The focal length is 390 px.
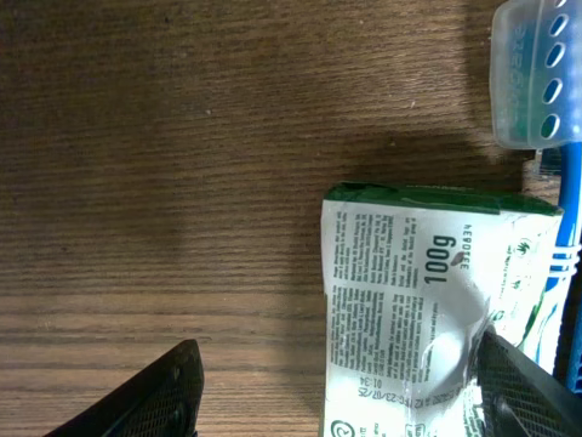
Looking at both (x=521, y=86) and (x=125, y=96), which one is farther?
(x=125, y=96)

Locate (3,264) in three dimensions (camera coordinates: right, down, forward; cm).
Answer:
(-9.5, 1.5, 13.8)

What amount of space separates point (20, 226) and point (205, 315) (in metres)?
0.066

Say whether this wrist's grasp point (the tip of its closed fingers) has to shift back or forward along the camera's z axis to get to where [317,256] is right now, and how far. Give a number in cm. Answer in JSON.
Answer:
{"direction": "forward", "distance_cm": 2.7}

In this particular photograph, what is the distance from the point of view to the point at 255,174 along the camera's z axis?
11.9cm

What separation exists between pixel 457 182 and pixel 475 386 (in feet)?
0.178

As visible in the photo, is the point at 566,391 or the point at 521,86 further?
the point at 521,86

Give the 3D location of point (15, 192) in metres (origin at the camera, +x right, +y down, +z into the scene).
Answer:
(-0.087, -0.008, 0.132)

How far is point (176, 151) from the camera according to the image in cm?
12.1

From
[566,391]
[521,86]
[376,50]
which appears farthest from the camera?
[376,50]

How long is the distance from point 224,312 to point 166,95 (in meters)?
0.069

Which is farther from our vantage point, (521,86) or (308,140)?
(308,140)

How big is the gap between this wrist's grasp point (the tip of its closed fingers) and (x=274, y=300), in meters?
0.036

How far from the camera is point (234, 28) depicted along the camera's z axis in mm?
111

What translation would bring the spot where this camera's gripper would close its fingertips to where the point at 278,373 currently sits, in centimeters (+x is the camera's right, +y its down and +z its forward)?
(-1.2, 1.7, 3.7)

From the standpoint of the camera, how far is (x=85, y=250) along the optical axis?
13.3 centimetres

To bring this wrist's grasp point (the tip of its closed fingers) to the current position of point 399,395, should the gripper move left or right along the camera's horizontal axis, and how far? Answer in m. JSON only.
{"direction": "right", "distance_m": 0.017}

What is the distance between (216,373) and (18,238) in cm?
7.8

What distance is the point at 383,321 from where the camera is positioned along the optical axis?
0.088m

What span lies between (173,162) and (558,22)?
10.5cm

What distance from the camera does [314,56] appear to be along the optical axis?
0.357 ft

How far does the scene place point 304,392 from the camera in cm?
13.2

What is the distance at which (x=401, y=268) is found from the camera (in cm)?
8.6

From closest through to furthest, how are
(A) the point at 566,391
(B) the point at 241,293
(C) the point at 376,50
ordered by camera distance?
(A) the point at 566,391, (C) the point at 376,50, (B) the point at 241,293

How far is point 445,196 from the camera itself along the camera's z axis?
9.3cm

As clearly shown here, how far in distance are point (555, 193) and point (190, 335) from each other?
0.397 feet

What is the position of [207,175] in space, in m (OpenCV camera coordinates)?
(-0.025, -0.013, 0.121)
